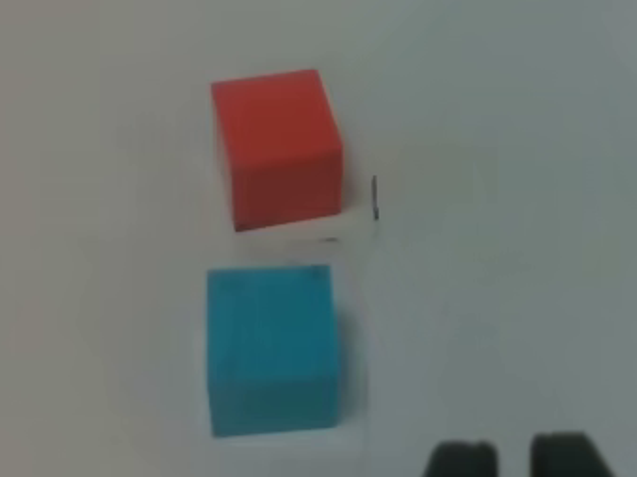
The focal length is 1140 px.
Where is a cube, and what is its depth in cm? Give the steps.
Position in the image: (270, 319)
Edge pixels: (270, 268), (277, 430)
Apparent size = sqrt((277 - 270)**2 + (430 - 268)**2) = 162 px
True size ~ 5.3 cm
Distance = focal length * true size / apparent size = 1140 * 5.3 / 162 = 37.3 cm
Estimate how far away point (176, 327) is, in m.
0.398
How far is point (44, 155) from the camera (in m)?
0.436
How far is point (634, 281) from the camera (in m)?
0.437
